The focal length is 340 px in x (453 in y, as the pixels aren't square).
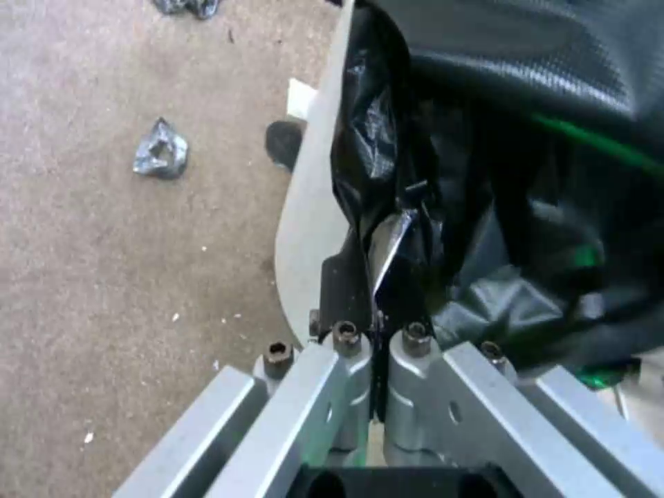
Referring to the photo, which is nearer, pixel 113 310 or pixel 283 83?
pixel 113 310

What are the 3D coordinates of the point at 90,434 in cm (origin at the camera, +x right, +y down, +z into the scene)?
(-20.6, 11.6, 28.4)

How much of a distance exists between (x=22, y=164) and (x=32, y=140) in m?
0.022

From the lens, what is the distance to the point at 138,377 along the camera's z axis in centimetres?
31.0

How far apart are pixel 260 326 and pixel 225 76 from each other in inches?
10.08

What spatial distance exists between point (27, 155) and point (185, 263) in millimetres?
167

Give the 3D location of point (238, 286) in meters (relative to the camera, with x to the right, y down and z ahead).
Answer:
(-0.103, 0.028, 0.371)

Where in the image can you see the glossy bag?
[483,173]

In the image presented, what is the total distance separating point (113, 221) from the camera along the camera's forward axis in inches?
13.36

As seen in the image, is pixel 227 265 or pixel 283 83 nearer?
pixel 227 265

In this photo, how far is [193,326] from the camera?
0.341 metres

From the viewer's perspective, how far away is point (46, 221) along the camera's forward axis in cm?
31.6

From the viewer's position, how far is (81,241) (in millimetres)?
323

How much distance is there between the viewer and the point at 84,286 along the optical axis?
0.313 m

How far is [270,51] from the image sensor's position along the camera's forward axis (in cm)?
49.2

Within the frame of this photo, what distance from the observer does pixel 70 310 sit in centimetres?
30.4

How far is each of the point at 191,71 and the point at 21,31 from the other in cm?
17.0

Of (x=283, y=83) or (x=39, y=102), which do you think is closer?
(x=39, y=102)
